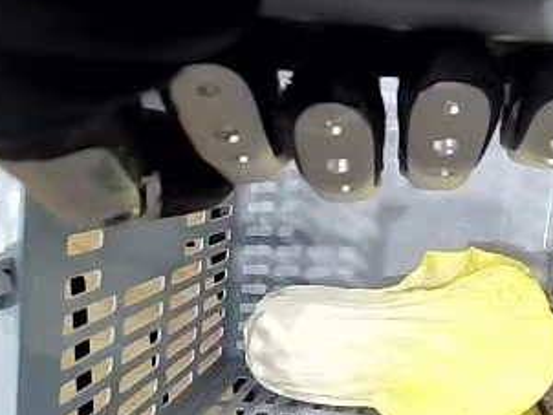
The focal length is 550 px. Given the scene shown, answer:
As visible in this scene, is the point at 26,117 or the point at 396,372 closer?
the point at 26,117

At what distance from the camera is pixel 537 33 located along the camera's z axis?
6.3 cm

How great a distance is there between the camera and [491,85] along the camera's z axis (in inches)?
2.56

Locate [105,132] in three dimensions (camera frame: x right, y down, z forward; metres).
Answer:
(-0.023, -0.010, 0.078)

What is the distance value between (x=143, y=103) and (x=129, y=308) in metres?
0.184

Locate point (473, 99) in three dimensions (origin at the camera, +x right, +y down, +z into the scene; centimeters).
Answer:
(2.4, -1.3, 6.6)

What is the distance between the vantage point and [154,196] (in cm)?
9.3

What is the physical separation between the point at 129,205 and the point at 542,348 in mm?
253

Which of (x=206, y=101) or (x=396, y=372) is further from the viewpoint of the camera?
(x=396, y=372)

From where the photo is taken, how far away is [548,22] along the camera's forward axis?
0.202 feet

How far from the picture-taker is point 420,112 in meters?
0.070

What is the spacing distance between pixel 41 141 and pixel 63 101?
1.0 cm

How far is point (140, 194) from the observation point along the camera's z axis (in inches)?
3.60

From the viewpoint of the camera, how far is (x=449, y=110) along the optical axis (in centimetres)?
6.9

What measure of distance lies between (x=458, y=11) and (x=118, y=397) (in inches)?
9.12

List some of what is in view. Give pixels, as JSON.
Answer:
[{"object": "yellow leafy vegetable", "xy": [414, 346]}]

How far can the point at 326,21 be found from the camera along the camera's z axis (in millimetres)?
68
